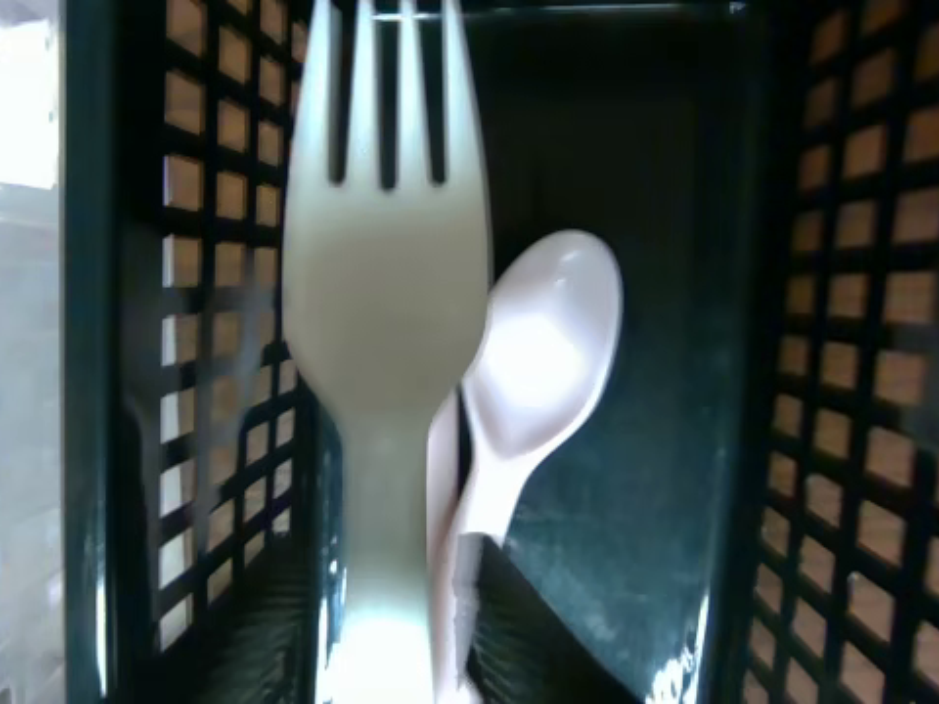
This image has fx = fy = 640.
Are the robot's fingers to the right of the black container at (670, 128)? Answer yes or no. no
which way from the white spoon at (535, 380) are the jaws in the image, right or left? left
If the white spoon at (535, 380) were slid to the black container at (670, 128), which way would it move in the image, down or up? up
